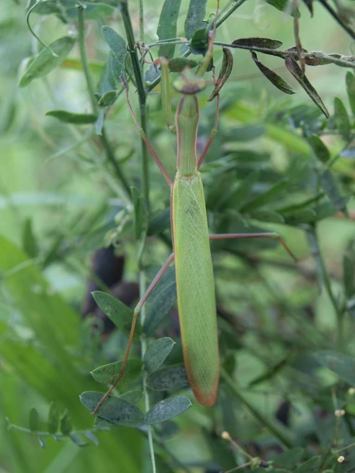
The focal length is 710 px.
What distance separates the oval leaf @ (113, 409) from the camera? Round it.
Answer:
0.14 m
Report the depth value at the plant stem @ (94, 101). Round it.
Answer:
0.16 m
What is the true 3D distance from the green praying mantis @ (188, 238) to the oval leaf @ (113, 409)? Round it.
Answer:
0.04 m
